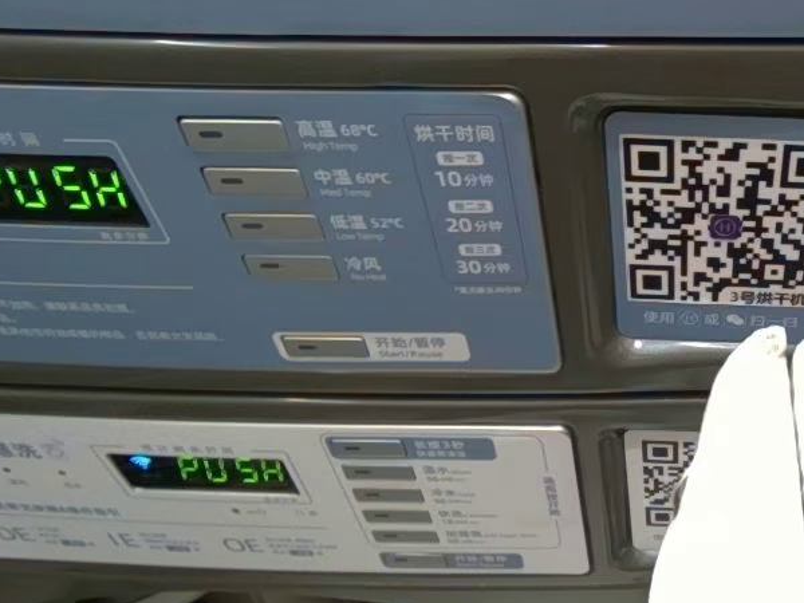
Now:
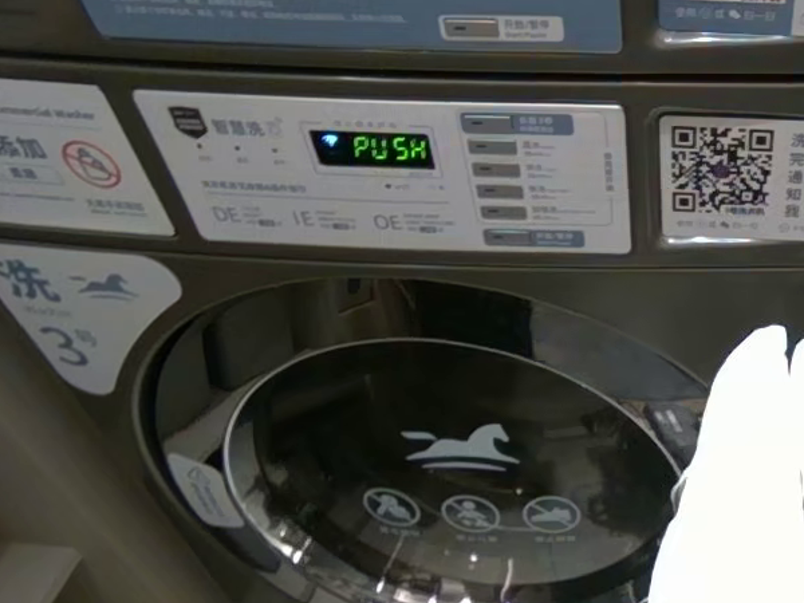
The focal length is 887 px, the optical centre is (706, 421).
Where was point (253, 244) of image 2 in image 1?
[60, 562]
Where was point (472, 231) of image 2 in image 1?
[364, 554]
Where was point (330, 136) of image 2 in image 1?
[139, 458]
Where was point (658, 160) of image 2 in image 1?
[623, 476]
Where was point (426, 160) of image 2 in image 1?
[286, 484]
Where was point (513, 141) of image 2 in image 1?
[409, 466]
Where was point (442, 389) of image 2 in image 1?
out of view
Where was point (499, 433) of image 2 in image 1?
out of view
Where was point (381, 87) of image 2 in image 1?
[201, 408]
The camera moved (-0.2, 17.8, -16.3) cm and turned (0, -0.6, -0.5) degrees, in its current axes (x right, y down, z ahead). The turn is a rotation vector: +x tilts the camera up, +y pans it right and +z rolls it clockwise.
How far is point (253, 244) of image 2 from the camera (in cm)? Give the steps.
Match in image 1: (60, 562)
Lens distortion: small
Without the rotation = (60, 562) rotated by (0, 0.6, 0.5) degrees = (73, 555)
Disparity in y = 555 - 244 = 311 px
Pixels from centre = 555 - 421 = 134 px
Depth = (focal length * move down - pixels from centre * move ahead) / disparity = (887 * 17.8 - 134 * (-16.3)) / 311 = (15788.6 - (-2184.2)) / 311 = 17972.8 / 311 = 57.8 cm
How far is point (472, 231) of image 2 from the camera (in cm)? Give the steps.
Match in image 1: (364, 554)
Lens distortion: small
Without the rotation = (364, 554) rotated by (0, 0.6, 0.5) degrees = (373, 551)
Disparity in y = 551 - 231 = 320 px
Pixels from centre = 551 - 421 = 130 px
Depth = (focal length * move down - pixels from centre * move ahead) / disparity = (887 * 17.8 - 130 * (-16.3)) / 320 = (15788.6 - (-2119)) / 320 = 17907.6 / 320 = 56.0 cm
